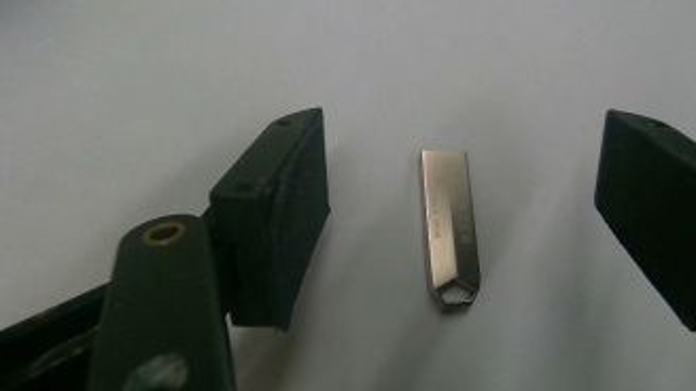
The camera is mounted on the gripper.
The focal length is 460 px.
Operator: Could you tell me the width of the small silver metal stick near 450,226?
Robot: 12 mm
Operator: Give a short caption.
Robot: Metal stick between open gripper jaws
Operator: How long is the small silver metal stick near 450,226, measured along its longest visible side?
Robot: 40 mm
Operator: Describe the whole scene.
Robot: A small, shiny metal stick with a loop at one end lies on a plain light grey surface. The black jaws of a gripper are open on either side of it. Nothing else is on the surface.
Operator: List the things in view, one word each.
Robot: gripper, stick, surface
